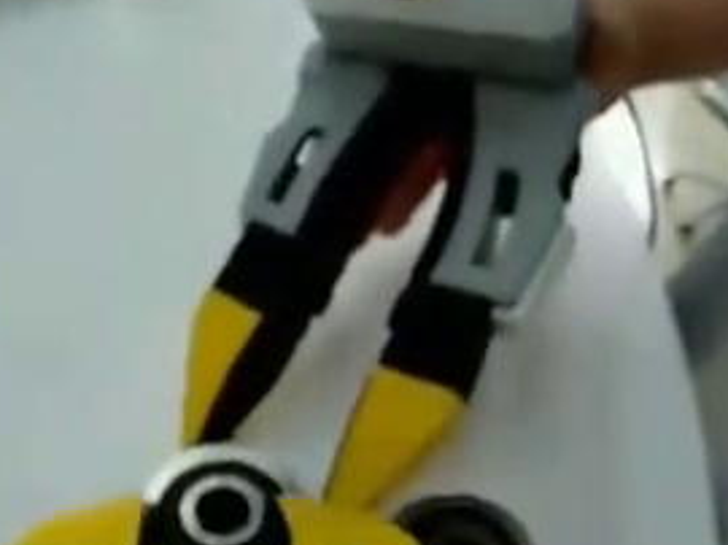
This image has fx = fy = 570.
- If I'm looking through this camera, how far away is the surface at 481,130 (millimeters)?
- Looks like 145 mm.
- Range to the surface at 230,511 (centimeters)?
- Around 13 cm.
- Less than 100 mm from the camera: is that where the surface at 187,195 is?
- No
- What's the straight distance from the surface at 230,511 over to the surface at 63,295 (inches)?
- approx 4 in
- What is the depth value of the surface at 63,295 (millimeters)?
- Close to 190 mm.
